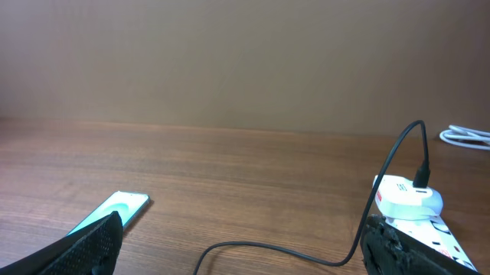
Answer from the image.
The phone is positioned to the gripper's left.
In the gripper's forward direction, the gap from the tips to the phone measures 0.237 metres.
